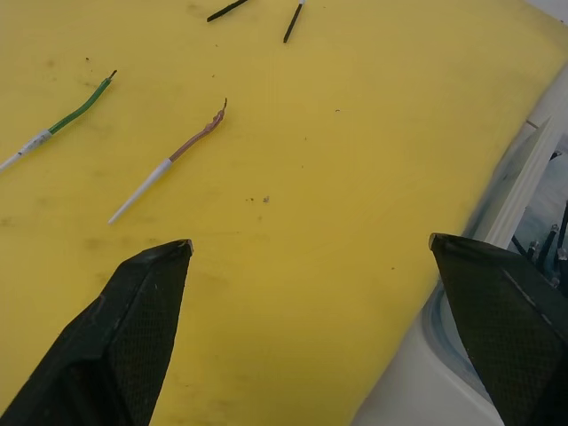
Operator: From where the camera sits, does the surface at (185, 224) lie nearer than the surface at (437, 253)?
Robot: no
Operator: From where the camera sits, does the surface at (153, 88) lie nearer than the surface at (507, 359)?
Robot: no
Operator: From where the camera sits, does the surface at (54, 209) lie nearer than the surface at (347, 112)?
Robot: yes
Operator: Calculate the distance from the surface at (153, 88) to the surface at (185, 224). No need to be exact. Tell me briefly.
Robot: Estimated: 4 inches.
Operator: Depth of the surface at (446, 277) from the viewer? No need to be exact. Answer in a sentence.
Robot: The camera is 4 inches from the surface at (446, 277).
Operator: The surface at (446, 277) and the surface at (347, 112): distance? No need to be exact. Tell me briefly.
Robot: Roughly 6 inches in a straight line.
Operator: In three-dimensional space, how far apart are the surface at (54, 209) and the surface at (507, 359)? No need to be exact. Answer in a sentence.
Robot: The distance is about 8 inches.
